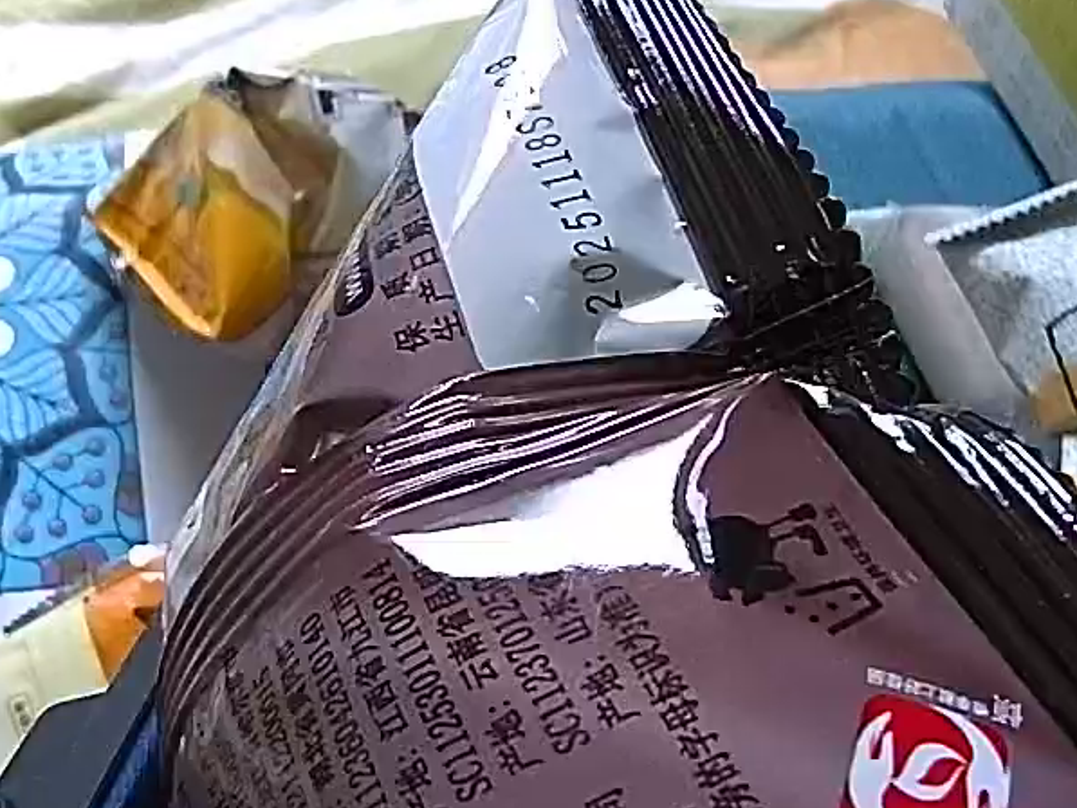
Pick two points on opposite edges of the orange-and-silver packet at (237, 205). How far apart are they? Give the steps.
Real size ≈ 7.0 cm
Edge pixels: (148, 295), (329, 113)
Apparent size = √((329 − 148)² + (295 − 113)²) = 257 px
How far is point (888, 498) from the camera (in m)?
0.069
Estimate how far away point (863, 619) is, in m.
0.066
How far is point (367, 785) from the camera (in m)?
0.073
